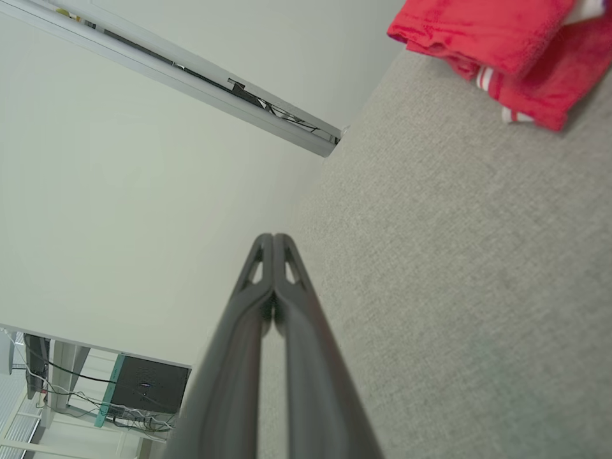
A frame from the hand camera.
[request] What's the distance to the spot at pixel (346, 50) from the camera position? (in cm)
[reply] 59.3cm.
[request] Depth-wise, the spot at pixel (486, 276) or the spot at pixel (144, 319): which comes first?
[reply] The spot at pixel (486, 276).
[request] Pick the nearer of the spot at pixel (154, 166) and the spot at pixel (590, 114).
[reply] The spot at pixel (590, 114).
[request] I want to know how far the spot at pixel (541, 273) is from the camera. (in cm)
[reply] 13.5cm.
